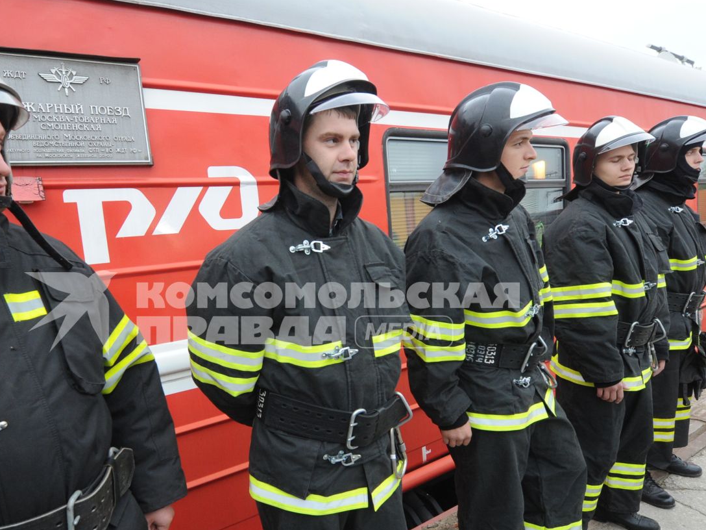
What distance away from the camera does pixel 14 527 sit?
3.40 ft

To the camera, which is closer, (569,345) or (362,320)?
(362,320)

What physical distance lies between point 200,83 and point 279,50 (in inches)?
19.4

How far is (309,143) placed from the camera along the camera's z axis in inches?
73.9

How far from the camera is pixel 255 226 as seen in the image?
1796mm

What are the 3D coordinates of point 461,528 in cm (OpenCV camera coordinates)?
(44, 111, 228)

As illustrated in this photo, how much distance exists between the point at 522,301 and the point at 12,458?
188 centimetres

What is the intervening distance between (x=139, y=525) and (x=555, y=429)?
1806 mm

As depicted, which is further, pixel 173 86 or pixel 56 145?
pixel 173 86

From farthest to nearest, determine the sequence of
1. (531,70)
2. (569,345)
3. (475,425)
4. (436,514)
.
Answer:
1. (531,70)
2. (436,514)
3. (569,345)
4. (475,425)

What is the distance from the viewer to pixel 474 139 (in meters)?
2.42

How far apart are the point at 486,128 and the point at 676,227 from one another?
7.20 ft

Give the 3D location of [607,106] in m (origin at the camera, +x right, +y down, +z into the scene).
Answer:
(2.03, -1.27, 4.97)

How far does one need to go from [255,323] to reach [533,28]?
144 inches

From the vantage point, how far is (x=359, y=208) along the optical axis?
188 cm

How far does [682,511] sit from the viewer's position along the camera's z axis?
3.43 m

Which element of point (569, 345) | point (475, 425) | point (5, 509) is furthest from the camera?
point (569, 345)

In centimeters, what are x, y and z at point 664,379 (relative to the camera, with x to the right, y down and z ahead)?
(197, 76, 378)

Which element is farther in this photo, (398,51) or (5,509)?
(398,51)

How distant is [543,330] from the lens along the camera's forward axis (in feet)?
8.21

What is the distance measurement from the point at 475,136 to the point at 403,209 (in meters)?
0.89

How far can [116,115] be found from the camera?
206 centimetres

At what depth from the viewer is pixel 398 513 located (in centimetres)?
184
